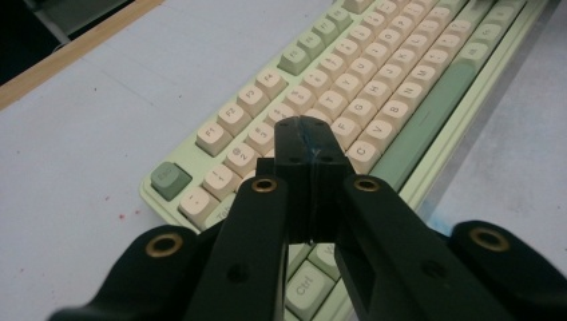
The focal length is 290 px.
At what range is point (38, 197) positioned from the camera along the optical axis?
23.0cm

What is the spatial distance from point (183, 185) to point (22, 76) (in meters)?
0.362

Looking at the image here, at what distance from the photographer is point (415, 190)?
158mm

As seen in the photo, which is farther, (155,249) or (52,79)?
(52,79)

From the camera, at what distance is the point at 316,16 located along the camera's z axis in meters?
0.302

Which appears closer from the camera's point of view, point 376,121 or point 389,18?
point 376,121

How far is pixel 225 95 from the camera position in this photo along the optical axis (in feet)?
0.850

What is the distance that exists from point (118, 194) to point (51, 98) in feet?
0.573

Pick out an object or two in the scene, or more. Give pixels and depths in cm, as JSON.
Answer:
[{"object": "keyboard", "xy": [375, 80], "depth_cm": 19.4}]

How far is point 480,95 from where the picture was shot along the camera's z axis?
0.185m

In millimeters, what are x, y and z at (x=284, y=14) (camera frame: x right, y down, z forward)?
(0, -160, 315)

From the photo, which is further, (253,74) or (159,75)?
(159,75)

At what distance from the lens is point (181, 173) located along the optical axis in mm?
174

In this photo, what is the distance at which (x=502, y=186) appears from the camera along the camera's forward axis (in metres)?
0.171

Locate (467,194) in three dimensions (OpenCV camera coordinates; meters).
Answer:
(0.109, 0.020, 0.172)

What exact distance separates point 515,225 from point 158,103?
0.282m

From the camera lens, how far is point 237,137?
18.9cm

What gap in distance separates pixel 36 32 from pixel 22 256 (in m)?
1.537
